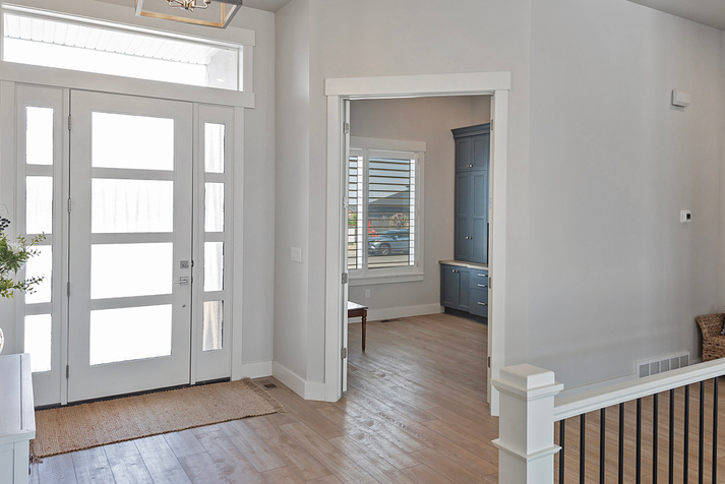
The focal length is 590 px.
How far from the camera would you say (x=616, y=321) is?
15.0ft

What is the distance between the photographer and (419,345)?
20.4 feet

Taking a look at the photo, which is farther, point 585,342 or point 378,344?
point 378,344

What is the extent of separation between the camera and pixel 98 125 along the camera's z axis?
4335 mm

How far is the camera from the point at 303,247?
4.50 meters

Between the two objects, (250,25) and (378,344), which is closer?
(250,25)

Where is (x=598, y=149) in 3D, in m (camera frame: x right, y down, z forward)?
(1.79, -0.70, 4.36)

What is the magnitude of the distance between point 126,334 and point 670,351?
4.41 metres

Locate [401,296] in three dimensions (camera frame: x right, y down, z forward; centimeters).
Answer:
(51, 70, 768)

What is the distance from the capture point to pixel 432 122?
7731mm

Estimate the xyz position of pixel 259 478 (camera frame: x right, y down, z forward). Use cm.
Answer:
(-54, 125, 321)

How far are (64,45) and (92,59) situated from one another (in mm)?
190

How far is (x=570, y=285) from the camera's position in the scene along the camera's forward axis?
4286mm

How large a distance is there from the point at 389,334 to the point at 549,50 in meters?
3.74

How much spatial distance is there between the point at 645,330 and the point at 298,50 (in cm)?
357

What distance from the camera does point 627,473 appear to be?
126 inches

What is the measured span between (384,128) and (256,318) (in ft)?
11.0

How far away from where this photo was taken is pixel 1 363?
9.56 feet

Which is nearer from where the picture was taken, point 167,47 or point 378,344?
point 167,47

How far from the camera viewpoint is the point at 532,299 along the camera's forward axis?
4105 mm

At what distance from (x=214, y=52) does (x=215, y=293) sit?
1943 millimetres
